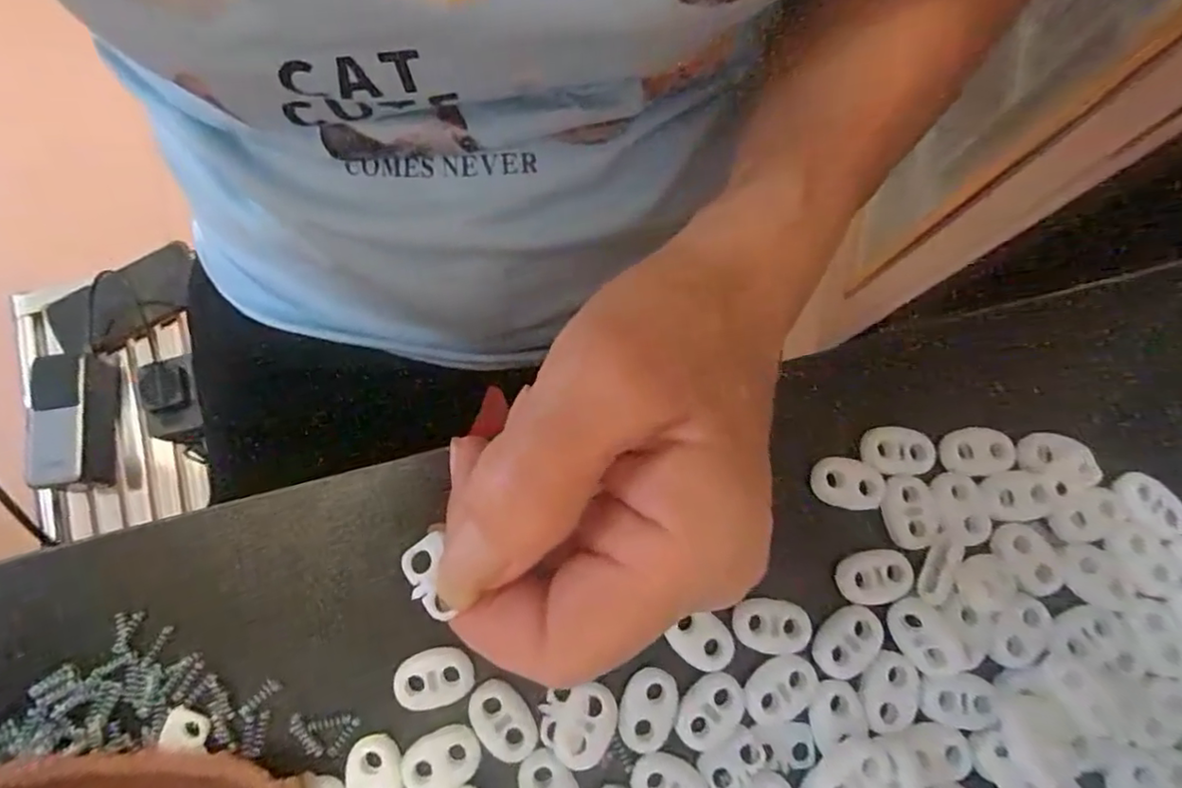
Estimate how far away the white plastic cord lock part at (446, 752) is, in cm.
16.7
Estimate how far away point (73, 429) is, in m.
0.575
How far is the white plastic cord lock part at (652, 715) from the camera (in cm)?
16.9
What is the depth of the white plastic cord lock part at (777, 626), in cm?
17.4
